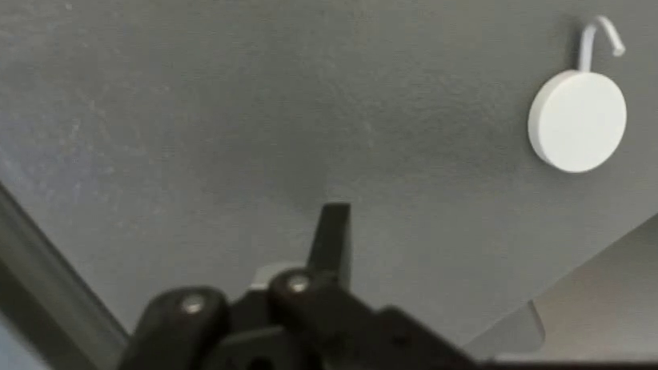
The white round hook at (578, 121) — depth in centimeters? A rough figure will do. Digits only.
18
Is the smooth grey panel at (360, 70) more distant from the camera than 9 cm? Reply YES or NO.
YES
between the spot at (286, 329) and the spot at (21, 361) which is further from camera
spot at (21, 361)
